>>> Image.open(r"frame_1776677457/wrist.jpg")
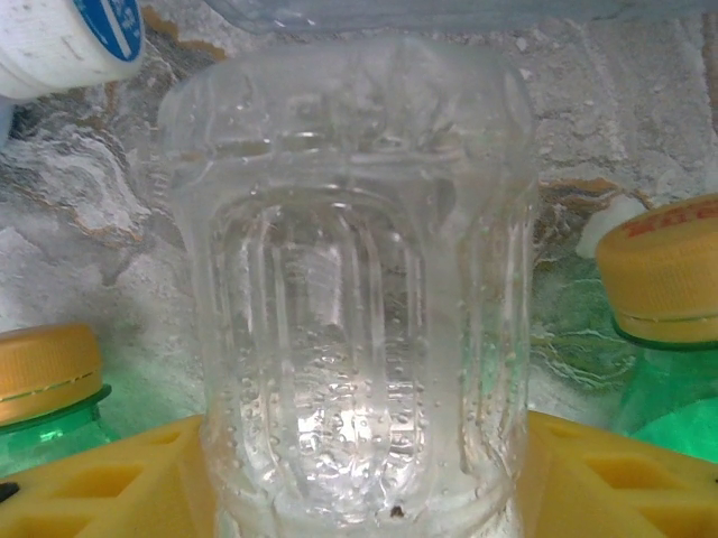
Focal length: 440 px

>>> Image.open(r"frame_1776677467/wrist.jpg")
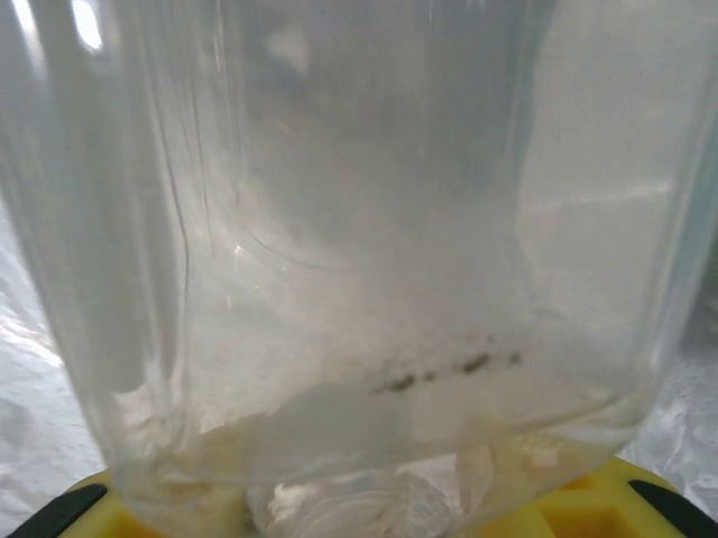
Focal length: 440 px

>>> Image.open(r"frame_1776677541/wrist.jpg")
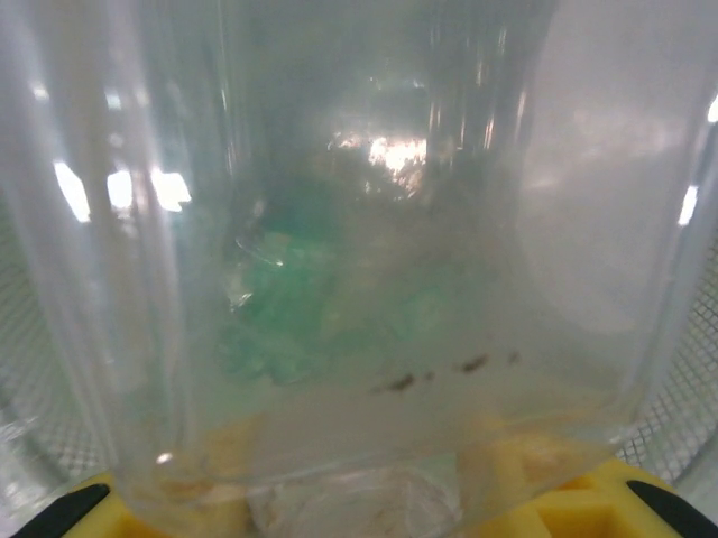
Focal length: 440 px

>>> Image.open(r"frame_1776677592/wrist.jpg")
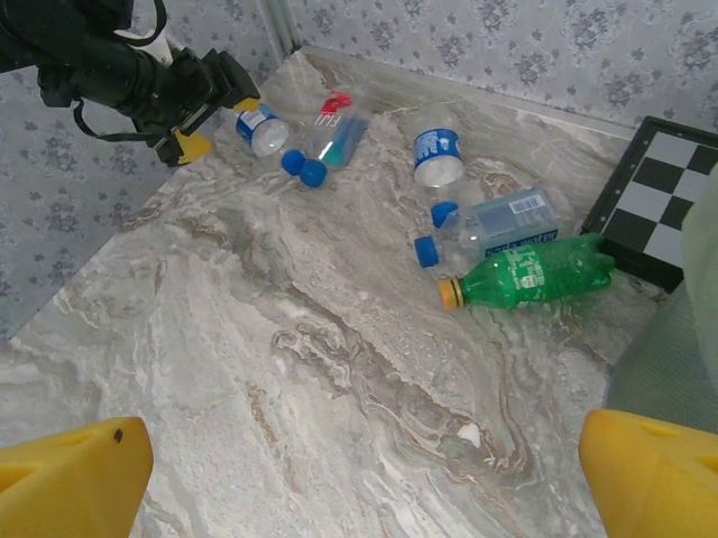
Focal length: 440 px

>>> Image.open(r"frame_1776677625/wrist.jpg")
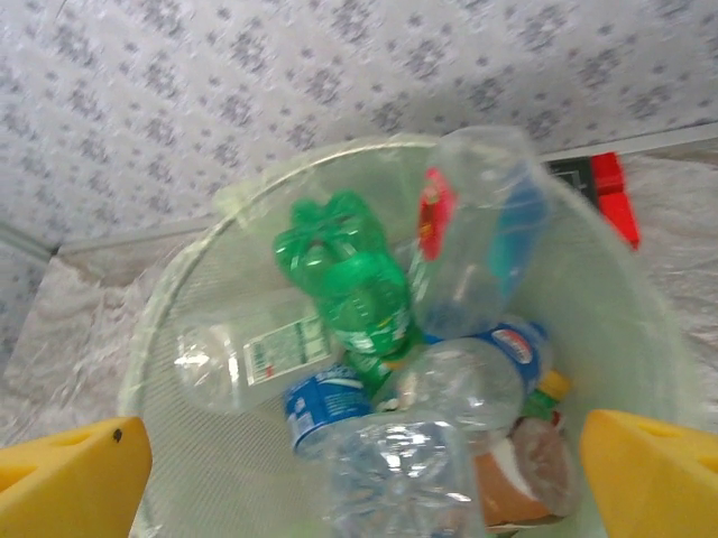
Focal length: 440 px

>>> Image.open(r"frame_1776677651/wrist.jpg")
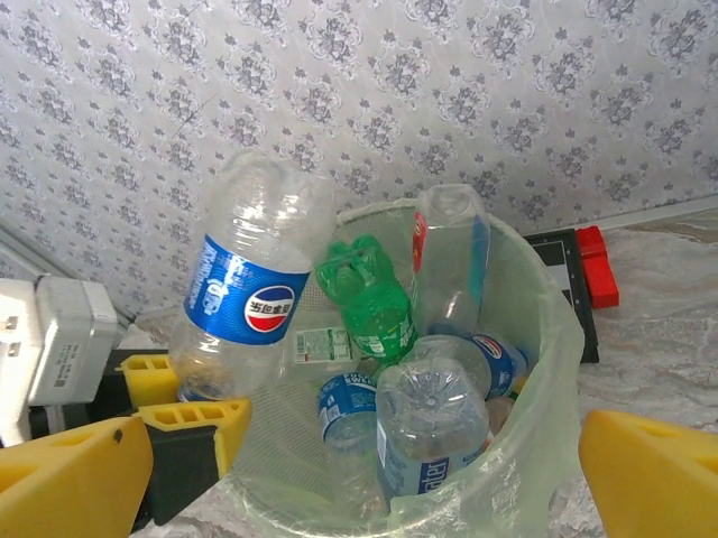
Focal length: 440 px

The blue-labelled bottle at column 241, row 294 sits 0.206 m from the camera.
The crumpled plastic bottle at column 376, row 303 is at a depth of 0.356 m.
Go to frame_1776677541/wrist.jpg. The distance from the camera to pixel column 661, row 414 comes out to 0.396 m.
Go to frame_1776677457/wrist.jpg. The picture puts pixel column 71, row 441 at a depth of 0.092 m.
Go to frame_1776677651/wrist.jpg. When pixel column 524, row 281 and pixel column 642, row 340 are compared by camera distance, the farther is pixel column 642, row 340.
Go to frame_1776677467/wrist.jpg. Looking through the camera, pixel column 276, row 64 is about 0.208 m away.
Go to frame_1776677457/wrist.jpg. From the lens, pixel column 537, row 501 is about 0.075 m away.
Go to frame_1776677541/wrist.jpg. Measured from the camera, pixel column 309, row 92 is 0.383 m away.
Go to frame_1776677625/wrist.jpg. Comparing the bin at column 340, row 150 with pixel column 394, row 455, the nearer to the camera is pixel column 394, row 455.
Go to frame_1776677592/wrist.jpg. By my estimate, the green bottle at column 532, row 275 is 0.402 m from the camera.
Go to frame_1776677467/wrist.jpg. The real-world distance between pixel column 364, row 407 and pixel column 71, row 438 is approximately 0.141 m.
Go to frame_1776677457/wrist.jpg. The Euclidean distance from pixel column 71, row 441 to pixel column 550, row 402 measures 0.118 m.
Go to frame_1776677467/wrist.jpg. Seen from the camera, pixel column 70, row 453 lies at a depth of 0.198 m.
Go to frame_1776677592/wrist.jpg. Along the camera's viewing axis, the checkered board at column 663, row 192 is 0.444 m out.
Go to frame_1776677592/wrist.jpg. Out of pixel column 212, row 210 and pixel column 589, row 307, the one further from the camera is pixel column 212, row 210.
